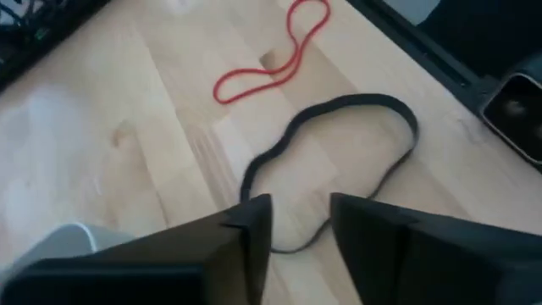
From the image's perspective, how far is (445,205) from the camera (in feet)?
0.53

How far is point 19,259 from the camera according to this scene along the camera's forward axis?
16.0 cm

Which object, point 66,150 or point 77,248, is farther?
point 66,150

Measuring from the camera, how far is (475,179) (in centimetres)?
16.1

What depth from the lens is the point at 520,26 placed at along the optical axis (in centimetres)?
18.0

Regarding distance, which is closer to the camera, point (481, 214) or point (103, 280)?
point (103, 280)

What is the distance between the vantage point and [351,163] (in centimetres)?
18.9

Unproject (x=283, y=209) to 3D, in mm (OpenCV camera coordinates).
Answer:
(7, 38, 195)

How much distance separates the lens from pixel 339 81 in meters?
0.21

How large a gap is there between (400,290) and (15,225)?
1.258ft

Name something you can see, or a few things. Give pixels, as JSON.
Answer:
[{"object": "red-orange rubber band", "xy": [295, 61]}, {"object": "black rubber band", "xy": [339, 161]}]

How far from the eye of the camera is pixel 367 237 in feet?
0.26

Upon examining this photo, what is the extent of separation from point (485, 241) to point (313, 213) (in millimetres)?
141

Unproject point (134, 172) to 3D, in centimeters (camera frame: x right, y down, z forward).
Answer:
(-13.0, 1.6, 25.6)

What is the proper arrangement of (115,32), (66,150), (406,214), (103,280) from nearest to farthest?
1. (103,280)
2. (406,214)
3. (66,150)
4. (115,32)

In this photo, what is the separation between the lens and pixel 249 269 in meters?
0.07

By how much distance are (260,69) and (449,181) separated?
168 mm

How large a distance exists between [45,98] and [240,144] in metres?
0.30
